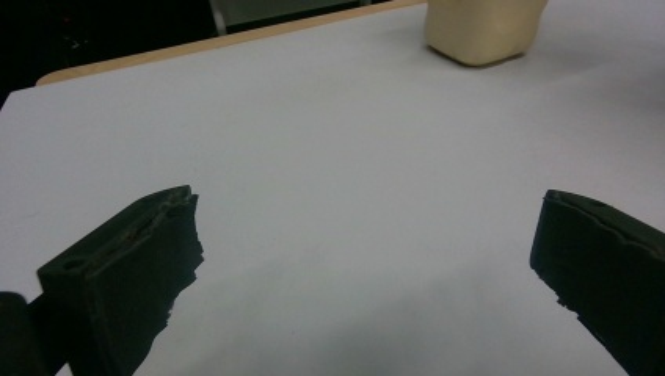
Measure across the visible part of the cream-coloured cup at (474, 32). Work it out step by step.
Actual size ~ 9.6 cm
Opposite edges: (425, 32), (535, 32)
Size in the image = 535 - 425 = 110 px
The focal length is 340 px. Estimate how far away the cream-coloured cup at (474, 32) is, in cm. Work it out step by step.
Distance from the camera = focal length * actual size / size in the image = 340 * 9.6 / 110 = 29.7 cm
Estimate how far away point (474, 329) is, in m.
0.139
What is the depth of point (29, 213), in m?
0.202
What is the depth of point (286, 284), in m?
0.159
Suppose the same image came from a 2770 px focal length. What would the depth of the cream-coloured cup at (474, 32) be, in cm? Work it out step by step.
Distance from the camera = focal length * actual size / size in the image = 2770 * 9.6 / 110 = 241.7 cm
